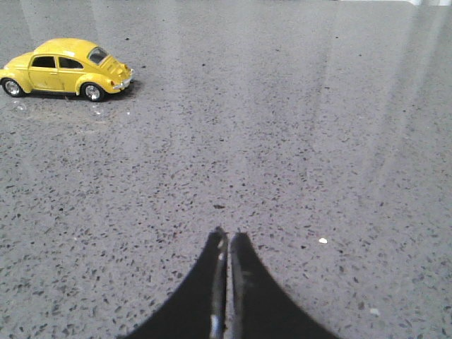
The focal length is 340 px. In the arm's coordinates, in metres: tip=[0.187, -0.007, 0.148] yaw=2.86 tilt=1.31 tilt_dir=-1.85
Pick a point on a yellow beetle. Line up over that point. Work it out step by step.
Yellow beetle: pixel (66, 68)
Spot straight below the gripper: (232, 319)
Gap right in the image ≈ -0.127 m
Gap up in the image ≈ 0.198 m
Image right, in the arm's axes = (cos(yaw), sin(yaw)) = (cos(2.86), sin(2.86)) = (-0.961, 0.278)
Image up, in the arm's axes = (-sin(yaw), cos(yaw)) = (-0.278, -0.961)
Move = gap right × image right + gap up × image up = -0.127 × (-0.961, 0.278) + 0.198 × (-0.278, -0.961) = (0.067, -0.226) m
Target = tip + move = (0.187, -0.007) + (0.067, -0.226) = (0.254, -0.233) m
Distance to move = √(0.067² + (-0.226)²) = 0.236 m
Already lined up (within 0.02 m)? 0.236 ≥ 0.02, so no
